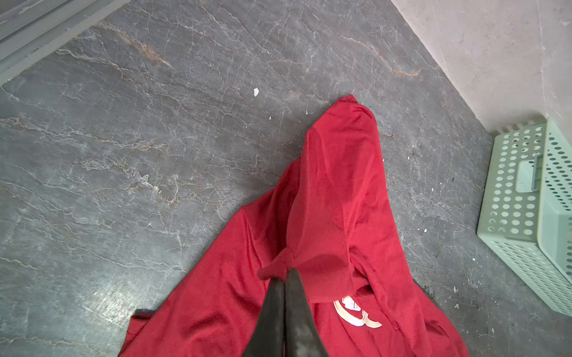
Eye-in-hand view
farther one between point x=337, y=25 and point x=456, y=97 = point x=456, y=97
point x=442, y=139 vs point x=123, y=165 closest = point x=123, y=165
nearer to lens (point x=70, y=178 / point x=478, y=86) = point x=70, y=178
